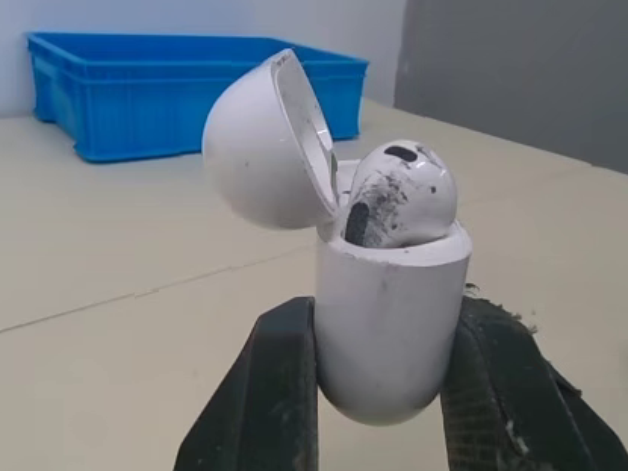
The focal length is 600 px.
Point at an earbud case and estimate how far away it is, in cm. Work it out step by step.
Pixel: (389, 312)
Edges: (263, 63), (437, 392)
Apparent span = √((437 − 263)² + (392 − 63)²) = 372 px
Actual span ≈ 4.9 cm
Distance from the camera = focal length × actual span / apparent span = 600 × 4.9 / 372 = 7.9 cm
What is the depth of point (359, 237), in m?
0.074
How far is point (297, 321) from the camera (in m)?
0.081
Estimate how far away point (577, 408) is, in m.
0.067
